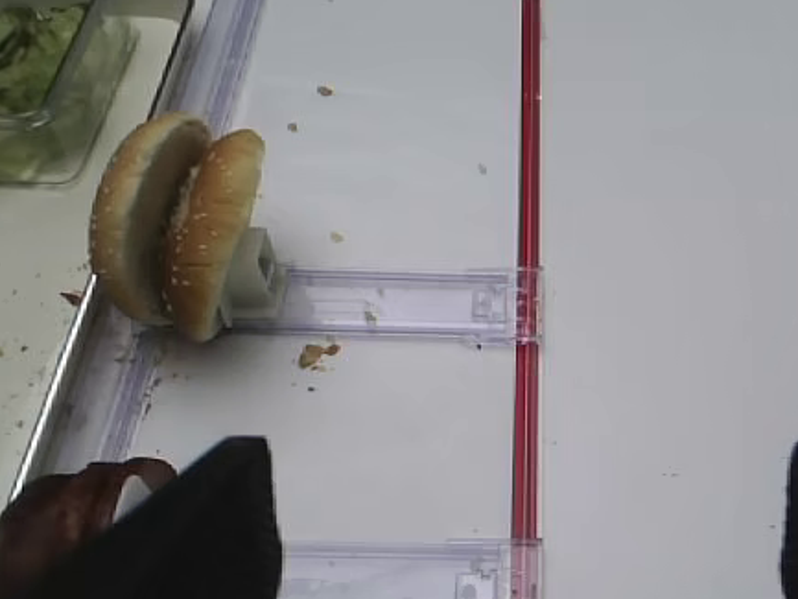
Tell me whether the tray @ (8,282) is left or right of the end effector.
Left!

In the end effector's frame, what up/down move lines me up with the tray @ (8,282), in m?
Down: 0.086 m.

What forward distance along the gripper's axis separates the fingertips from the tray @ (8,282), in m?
About 0.279 m.

